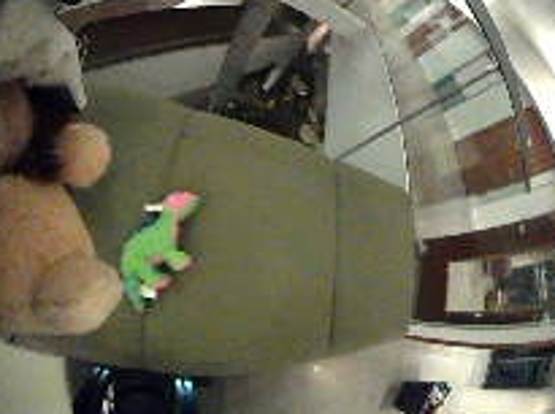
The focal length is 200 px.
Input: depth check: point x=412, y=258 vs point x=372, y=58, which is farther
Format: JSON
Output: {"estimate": "point x=372, y=58"}
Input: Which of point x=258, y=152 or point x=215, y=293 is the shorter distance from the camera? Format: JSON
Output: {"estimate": "point x=215, y=293"}
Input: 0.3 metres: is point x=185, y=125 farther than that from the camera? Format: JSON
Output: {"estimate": true}
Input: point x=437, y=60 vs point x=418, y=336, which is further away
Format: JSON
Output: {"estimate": "point x=437, y=60"}
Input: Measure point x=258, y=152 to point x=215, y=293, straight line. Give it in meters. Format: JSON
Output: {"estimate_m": 0.437}
